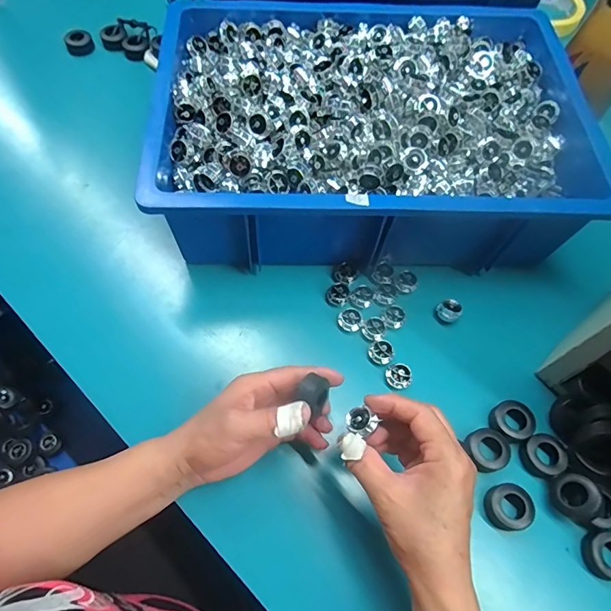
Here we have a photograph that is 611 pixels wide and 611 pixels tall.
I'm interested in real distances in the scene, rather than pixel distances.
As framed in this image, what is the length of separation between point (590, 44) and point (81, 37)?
0.709 m

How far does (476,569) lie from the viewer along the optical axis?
13.30 inches

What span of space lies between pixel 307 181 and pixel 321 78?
14.8 centimetres

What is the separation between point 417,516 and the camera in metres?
0.262

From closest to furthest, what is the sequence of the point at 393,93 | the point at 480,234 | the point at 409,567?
the point at 409,567 → the point at 480,234 → the point at 393,93

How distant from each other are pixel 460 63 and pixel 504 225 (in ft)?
0.740

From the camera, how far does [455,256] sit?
1.540ft

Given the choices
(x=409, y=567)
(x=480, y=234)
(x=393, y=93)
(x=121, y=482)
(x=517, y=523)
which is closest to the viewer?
(x=409, y=567)

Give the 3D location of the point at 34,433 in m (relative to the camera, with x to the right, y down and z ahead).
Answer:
(-0.408, 0.195, 0.601)

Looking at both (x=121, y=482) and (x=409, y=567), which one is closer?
(x=409, y=567)

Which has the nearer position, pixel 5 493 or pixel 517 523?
pixel 5 493

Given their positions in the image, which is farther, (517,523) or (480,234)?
(480,234)

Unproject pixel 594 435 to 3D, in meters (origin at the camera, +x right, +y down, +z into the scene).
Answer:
(0.251, 0.115, 0.361)

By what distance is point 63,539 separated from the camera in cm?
28.8

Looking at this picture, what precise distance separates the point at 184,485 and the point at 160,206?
9.34 inches

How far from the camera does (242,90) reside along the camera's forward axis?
0.448 m

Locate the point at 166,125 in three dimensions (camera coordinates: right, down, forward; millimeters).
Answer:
(-139, -176, 430)

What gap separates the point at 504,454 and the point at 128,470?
0.323 meters

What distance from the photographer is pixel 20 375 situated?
0.627 m

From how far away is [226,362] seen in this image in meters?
0.414

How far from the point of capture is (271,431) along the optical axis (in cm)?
30.0

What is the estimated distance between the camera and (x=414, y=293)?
0.470m

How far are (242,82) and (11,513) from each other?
437 millimetres
